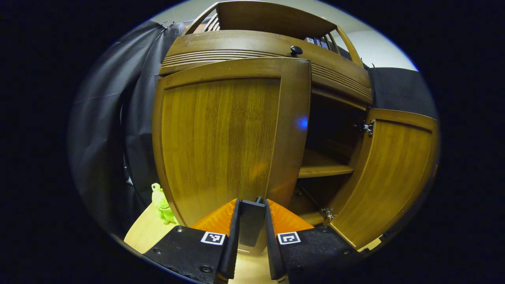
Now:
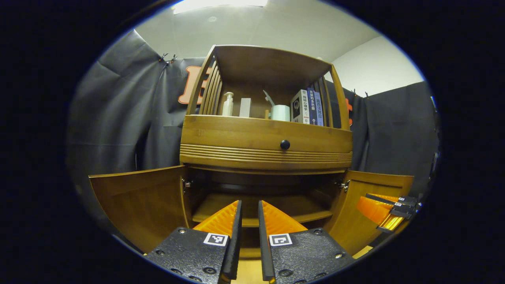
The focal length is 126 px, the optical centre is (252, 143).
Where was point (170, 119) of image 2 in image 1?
hidden
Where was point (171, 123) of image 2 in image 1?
hidden
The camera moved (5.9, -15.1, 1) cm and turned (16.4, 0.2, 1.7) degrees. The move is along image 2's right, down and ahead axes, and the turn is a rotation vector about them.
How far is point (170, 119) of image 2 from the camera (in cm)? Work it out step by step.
In image 1: hidden, so can't triangulate
Depth ~ 63.8 cm
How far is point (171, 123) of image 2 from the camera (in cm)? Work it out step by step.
In image 1: hidden, so can't triangulate
Depth ~ 63.8 cm
